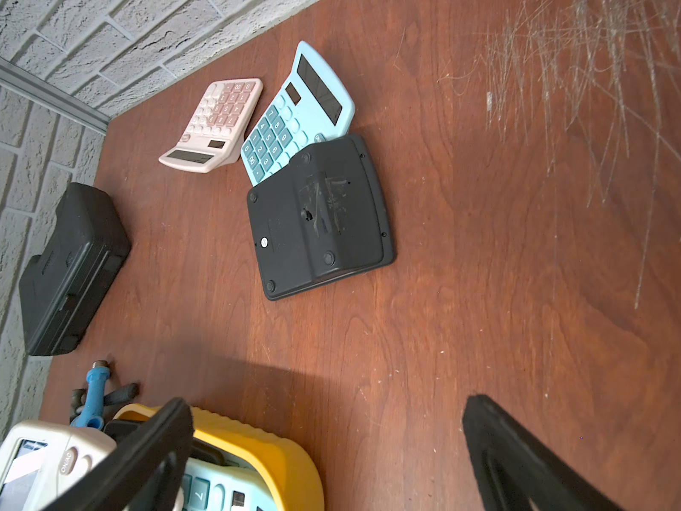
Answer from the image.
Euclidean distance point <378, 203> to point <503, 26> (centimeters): 17
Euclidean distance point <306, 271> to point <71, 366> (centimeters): 52
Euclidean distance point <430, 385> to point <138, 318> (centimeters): 42
